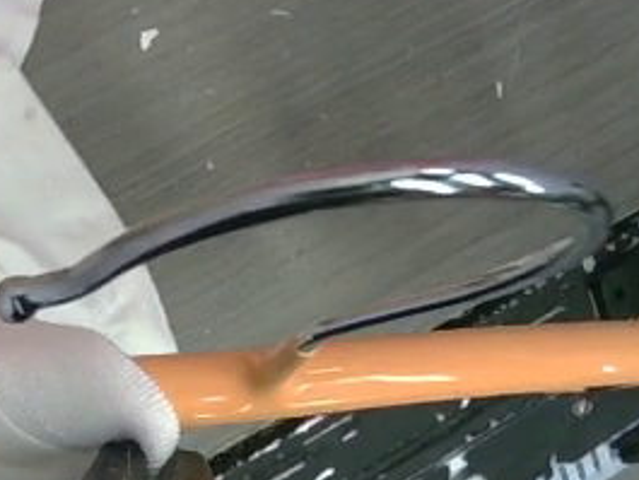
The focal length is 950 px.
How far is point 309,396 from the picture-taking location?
0.14m

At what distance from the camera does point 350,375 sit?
146 mm

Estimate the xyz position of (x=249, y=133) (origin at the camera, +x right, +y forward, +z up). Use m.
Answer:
(-0.033, 0.452, 0.049)

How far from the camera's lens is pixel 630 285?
0.55 meters

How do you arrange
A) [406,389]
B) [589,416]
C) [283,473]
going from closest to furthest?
[406,389] < [283,473] < [589,416]

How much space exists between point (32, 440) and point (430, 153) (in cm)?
38.2

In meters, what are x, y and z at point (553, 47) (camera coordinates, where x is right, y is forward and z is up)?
(0.116, 0.522, 0.096)

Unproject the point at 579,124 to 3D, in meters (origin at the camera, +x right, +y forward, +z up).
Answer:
(0.134, 0.534, 0.059)

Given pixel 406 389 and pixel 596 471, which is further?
pixel 596 471

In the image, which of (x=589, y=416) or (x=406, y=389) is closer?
(x=406, y=389)

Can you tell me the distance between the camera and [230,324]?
0.46 m

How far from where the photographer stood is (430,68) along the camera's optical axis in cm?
49.1

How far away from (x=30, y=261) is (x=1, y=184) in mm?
35

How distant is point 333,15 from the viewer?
466 millimetres

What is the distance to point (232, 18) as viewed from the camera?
17.47 inches

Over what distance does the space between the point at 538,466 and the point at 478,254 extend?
0.13m

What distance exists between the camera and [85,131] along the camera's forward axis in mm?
417

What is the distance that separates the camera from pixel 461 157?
1.656 feet

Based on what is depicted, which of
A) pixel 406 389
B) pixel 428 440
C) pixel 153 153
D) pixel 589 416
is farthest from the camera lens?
pixel 589 416

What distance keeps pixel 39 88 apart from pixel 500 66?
9.19 inches

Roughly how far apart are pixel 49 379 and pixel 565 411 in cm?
45.5

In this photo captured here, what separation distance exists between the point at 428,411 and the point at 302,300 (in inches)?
3.80
